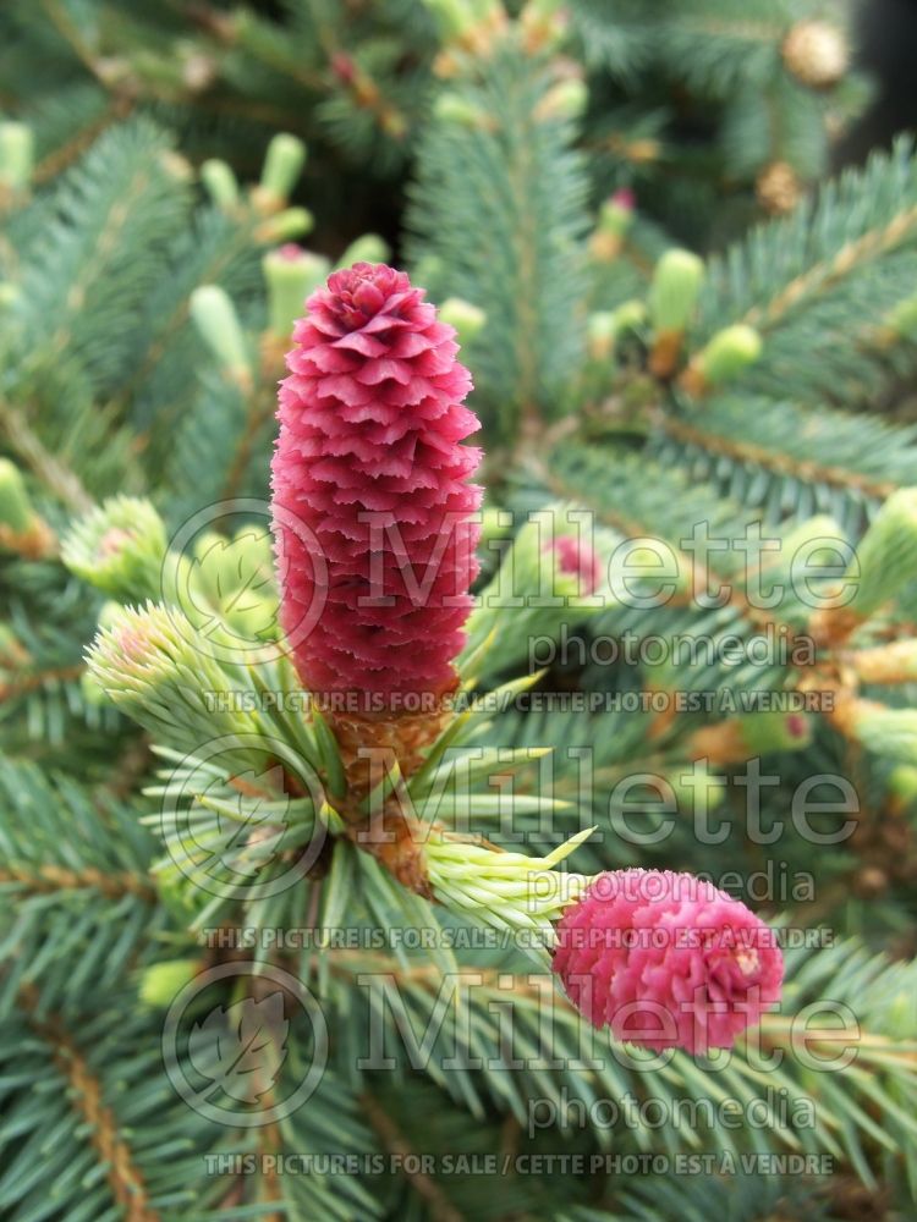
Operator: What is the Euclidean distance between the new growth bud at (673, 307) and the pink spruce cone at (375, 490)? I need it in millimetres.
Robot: roughly 95 mm
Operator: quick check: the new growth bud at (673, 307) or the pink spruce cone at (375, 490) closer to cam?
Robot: Going with the pink spruce cone.
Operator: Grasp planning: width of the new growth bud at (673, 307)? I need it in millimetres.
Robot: About 6 mm, judging by the image.
